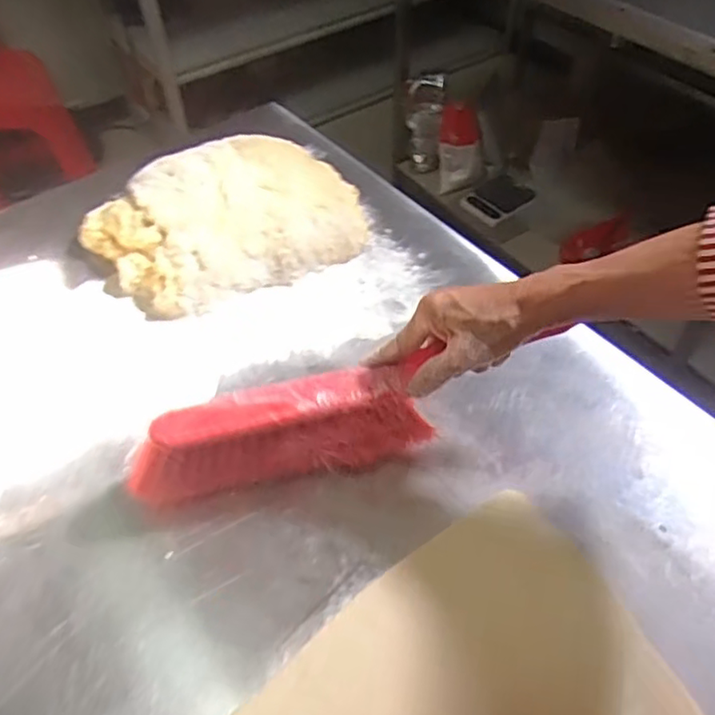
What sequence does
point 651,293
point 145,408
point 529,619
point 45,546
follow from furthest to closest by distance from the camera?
point 145,408, point 45,546, point 529,619, point 651,293

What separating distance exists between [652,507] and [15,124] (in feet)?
6.485

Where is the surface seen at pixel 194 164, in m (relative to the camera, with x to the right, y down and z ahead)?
(-0.195, -0.231, 0.768)

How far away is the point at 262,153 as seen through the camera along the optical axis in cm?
79.3

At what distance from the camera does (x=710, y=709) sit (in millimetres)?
441

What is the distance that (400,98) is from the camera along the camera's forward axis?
6.124 feet

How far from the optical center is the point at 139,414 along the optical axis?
657mm

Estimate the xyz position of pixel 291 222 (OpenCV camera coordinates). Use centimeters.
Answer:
(-7.5, -15.2, 72.4)

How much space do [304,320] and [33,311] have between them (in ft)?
1.020

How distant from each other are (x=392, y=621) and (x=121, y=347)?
41.5 centimetres

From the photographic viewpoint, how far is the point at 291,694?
0.458 m

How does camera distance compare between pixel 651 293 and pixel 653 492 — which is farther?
pixel 653 492

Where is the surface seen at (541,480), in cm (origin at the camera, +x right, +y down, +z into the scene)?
(16.1, 10.8, 56.2)

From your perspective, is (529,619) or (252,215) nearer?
(529,619)

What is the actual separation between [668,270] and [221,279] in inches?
17.54

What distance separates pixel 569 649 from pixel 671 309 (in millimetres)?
253

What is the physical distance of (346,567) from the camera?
0.517 m

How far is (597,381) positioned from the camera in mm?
643

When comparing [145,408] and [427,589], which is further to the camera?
[145,408]

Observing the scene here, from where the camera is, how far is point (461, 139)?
5.992 feet

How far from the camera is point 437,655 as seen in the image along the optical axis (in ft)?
1.545

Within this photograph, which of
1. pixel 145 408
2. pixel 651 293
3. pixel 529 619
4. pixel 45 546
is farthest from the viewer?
pixel 145 408

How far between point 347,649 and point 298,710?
2.07 inches
